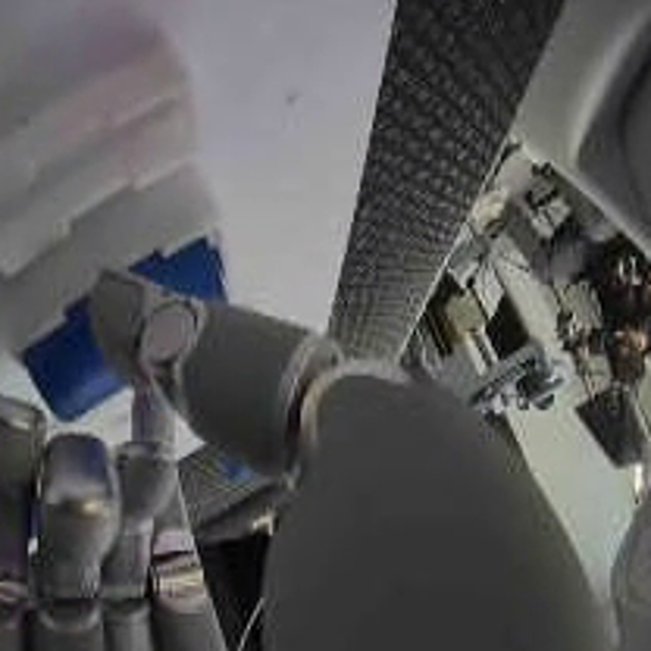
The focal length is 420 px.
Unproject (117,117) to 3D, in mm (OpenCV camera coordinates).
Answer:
(-45, -41, 88)

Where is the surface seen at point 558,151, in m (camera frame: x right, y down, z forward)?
(0.170, -0.108, 0.291)

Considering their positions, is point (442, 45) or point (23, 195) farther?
point (442, 45)

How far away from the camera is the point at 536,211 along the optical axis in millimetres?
2516

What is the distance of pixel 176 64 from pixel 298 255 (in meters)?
0.105

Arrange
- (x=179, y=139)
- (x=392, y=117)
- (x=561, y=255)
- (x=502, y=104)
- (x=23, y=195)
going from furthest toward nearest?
(x=561, y=255) > (x=502, y=104) > (x=392, y=117) > (x=179, y=139) > (x=23, y=195)

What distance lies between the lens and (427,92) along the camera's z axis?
0.521 feet

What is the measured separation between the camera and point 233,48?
0.323 feet

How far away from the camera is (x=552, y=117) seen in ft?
0.903

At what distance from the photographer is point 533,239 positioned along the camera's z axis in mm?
2440

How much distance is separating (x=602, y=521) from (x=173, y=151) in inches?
165.13

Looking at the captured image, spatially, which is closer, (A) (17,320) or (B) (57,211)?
(B) (57,211)

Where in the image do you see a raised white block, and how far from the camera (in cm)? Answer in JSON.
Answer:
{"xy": [82, 164], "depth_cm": 8.8}

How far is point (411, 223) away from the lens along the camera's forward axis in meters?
0.241

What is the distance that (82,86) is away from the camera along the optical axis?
0.261 ft

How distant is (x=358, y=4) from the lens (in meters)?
0.110

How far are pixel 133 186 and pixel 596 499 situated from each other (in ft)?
13.675

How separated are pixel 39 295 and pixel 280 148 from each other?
0.083 m
